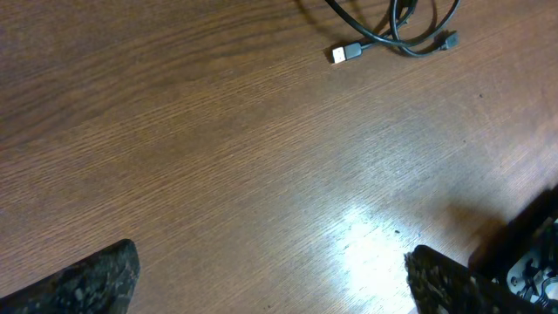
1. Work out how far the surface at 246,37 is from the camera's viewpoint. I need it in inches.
9.2 inches.
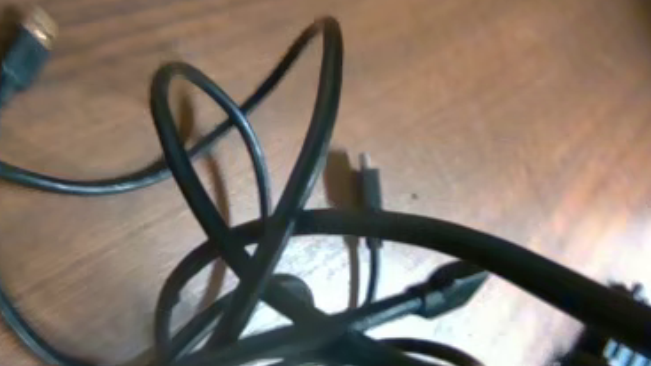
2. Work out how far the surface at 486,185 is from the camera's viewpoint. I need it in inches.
16.1 inches.
